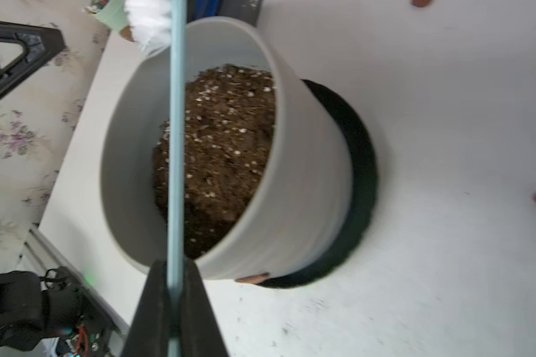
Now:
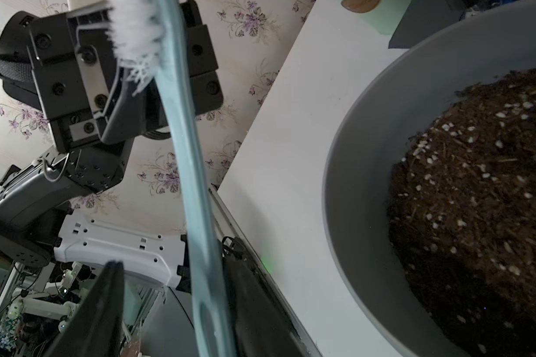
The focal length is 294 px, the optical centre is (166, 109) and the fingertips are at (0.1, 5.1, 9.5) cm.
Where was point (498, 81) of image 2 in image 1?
[196, 79]
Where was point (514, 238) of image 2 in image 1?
[211, 174]
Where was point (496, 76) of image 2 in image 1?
[194, 76]
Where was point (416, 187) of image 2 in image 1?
[166, 160]
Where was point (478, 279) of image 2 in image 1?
[198, 209]
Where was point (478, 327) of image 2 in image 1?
[201, 241]
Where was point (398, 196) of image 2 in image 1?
[158, 170]
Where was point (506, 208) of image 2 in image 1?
[206, 157]
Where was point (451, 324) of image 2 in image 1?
[188, 246]
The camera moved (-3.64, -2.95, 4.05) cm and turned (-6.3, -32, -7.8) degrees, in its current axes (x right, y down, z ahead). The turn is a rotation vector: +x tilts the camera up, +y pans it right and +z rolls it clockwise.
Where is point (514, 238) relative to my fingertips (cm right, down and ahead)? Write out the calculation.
In image 1: (211, 174)
Lens distortion: small
With the camera's turn undone = (211, 174) rotated by (6.3, 32, 7.8) degrees = (403, 174)
Shift in x = 403 - 514 = -111 px
Pixels from centre = 403 - 166 = 237 px
Depth = (focal length * move right - pixels from centre * move ahead) / shift = (294 * (-3.64) - 237 * 4.05) / (-111) = (-1070.16 - 959.85) / (-111) = -2030.01 / (-111) = 18.3 cm
Right of the camera: about 21.8 cm
Down from the camera: about 7.5 cm
Offset = (right, down, depth) - fingertips = (21.8, 7.5, 18.3) - (0.1, 5.1, 9.5) = (21.7, 2.4, 8.8) cm
Is that point where the fingertips would close? no
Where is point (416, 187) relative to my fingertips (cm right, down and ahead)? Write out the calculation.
In image 1: (166, 160)
Lens distortion: small
With the camera's turn undone = (166, 160) rotated by (6.3, 32, 7.8) degrees = (341, 144)
Shift in x = 341 - 416 = -75 px
Pixels from centre = 341 - 166 = 175 px
Depth = (focal length * move right - pixels from centre * move ahead) / shift = (294 * (-3.64) - 175 * 4.05) / (-75) = (-1070.16 - 708.75) / (-75) = -1778.91 / (-75) = 23.7 cm
Right of the camera: about 20.2 cm
Down from the camera: about 5.9 cm
Offset = (right, down, depth) - fingertips = (20.2, 5.9, 23.7) - (0.1, 5.1, 9.5) = (20.1, 0.8, 14.2) cm
Is that point where the fingertips would close? no
